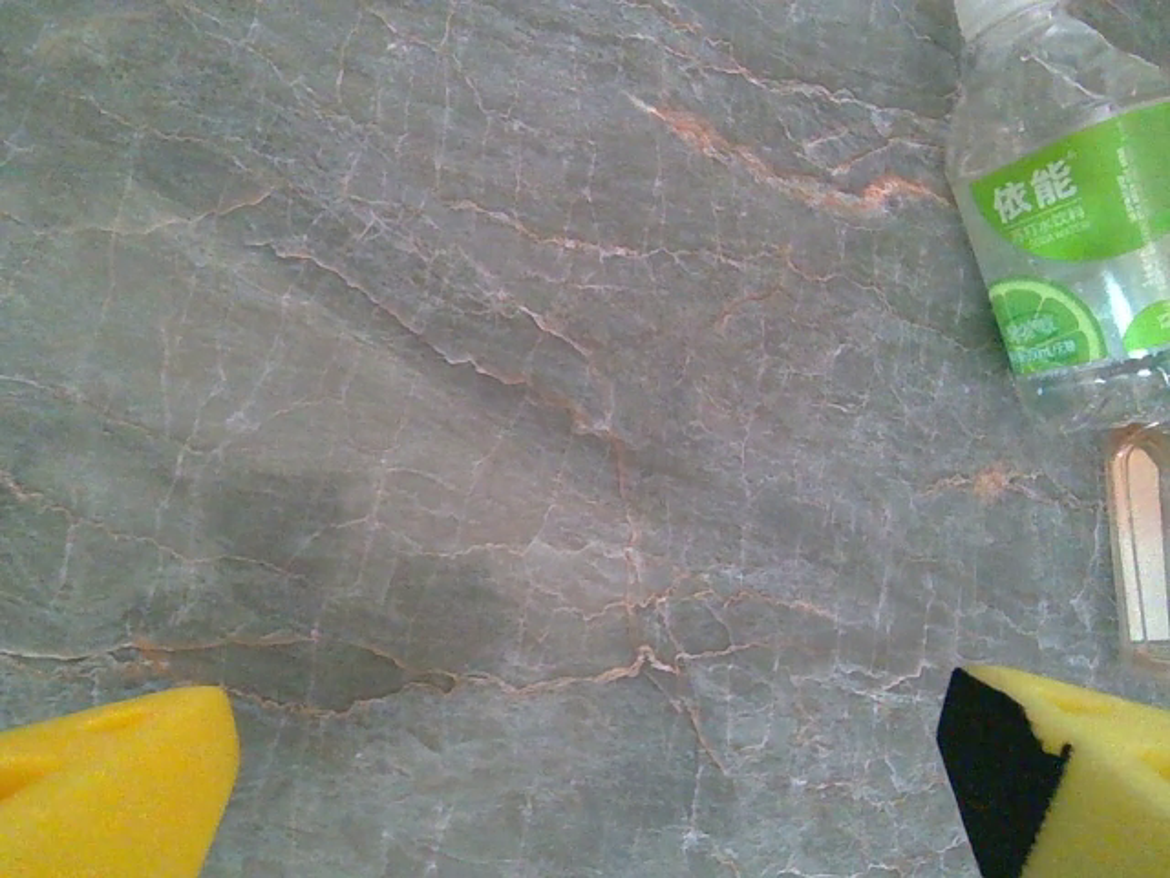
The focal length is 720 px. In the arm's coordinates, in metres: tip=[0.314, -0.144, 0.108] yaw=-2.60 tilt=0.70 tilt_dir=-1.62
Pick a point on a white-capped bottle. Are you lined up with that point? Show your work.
White-capped bottle: at (1057, 147)
Going straight down, the gripper lands at: (427, 619)
Error right in the image ≈ 0.188 m
Error up in the image ≈ 0.140 m
Image right, in the arm's axes = (cos(yaw), sin(yaw)) = (cos(-2.60), sin(-2.60)) = (-0.857, -0.516)
Image up, in the arm's axes = (-sin(yaw), cos(yaw)) = (0.516, -0.857)
Move = error right × image right + error up × image up = 0.188 × (-0.857, -0.516) + 0.140 × (0.516, -0.857) = (-0.089, -0.217) m
Goal = tip + move = (0.314, -0.144) + (-0.089, -0.217) = (0.225, -0.361) m
Distance to move = √((-0.089)² + (-0.217)²) = 0.235 m
Lined up (within 0.02 m)? 0.235 ≥ 0.02, so no
